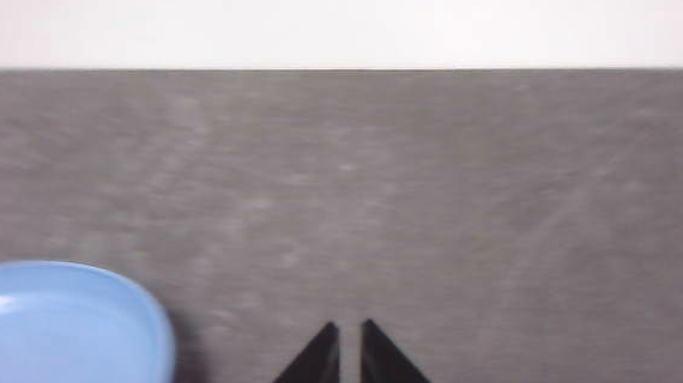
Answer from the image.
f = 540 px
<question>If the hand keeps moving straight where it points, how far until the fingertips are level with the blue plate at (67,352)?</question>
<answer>13.7 cm forward.</answer>
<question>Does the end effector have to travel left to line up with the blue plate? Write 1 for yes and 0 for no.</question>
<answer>1</answer>
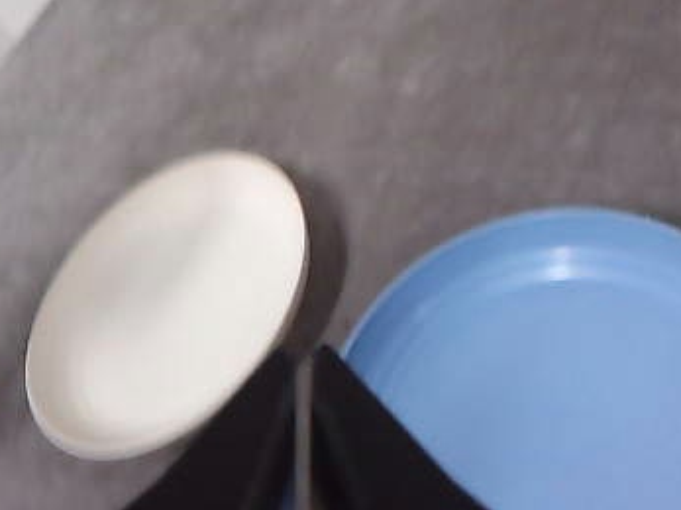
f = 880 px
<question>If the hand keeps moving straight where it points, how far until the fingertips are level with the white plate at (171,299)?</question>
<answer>37.1 cm forward.</answer>
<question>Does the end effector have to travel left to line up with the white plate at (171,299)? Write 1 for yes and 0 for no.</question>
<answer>1</answer>
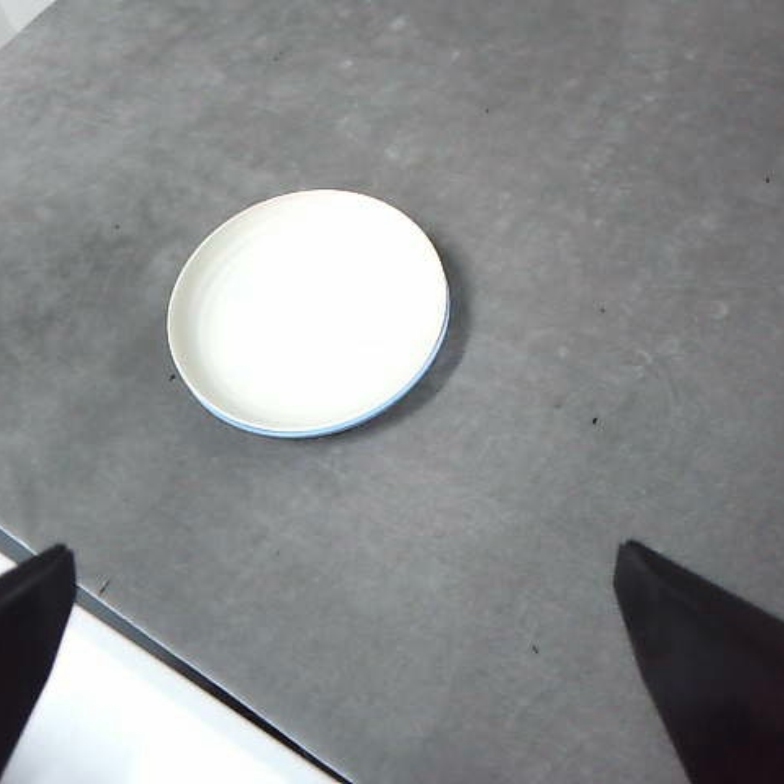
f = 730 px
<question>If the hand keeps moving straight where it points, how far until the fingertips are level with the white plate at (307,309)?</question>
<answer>42.8 cm forward.</answer>
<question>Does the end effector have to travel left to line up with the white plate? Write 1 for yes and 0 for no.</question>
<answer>1</answer>
